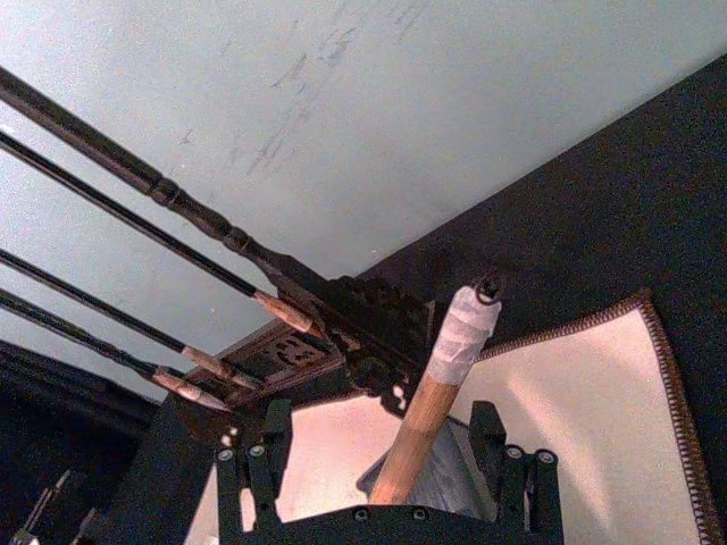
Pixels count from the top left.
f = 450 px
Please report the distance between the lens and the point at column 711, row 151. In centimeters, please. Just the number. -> 22.7
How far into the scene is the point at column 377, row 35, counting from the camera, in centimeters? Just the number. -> 29.2
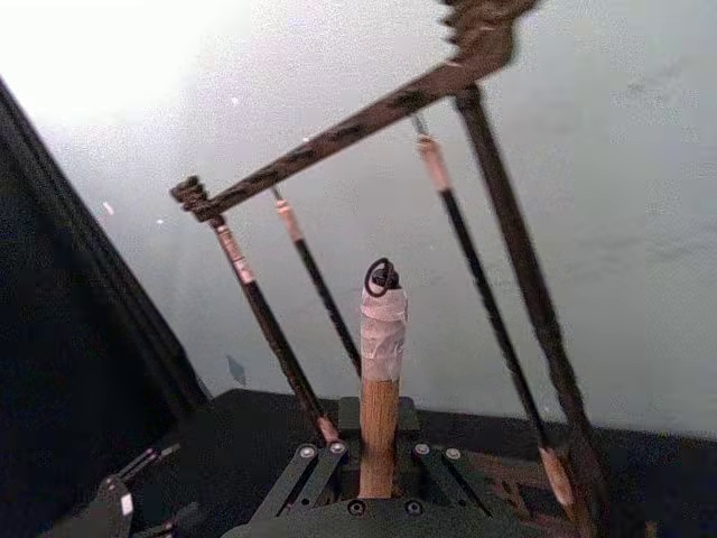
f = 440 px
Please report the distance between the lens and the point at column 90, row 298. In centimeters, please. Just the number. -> 94.4
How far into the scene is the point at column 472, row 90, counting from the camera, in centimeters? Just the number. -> 19.0
